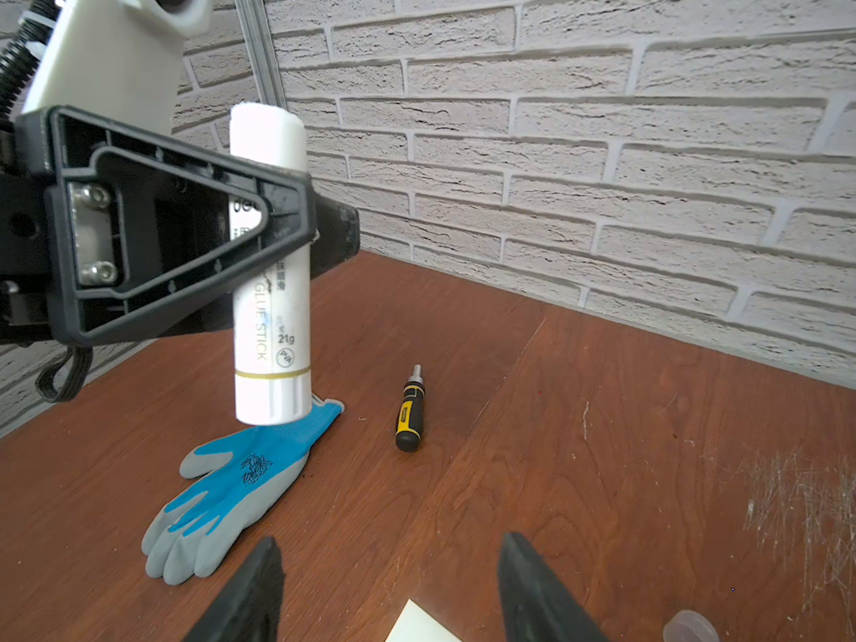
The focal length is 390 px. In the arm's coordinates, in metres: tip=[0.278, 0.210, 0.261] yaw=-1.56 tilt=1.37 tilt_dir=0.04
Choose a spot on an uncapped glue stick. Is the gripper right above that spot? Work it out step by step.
Uncapped glue stick: at (272, 339)
Where the gripper would land: below the picture
Error right in the picture: about -0.031 m
Error up in the picture: about 0.052 m
Picture right, in the arm's axes = (cos(yaw), sin(yaw)) = (cos(-1.56), sin(-1.56)) = (0.011, -1.000)
Picture up, in the arm's axes = (-sin(yaw), cos(yaw)) = (1.000, 0.011)
Move = error right * picture right + error up * picture up = -0.031 * (0.011, -1.000) + 0.052 * (1.000, 0.011) = (0.052, 0.032) m
Goal = tip + move = (0.278, 0.210) + (0.052, 0.032) = (0.330, 0.242) m
Distance to move = sqrt(0.052^2 + 0.032^2) = 0.061 m
Lined up (within 0.02 m)? 0.061 >= 0.02, so no
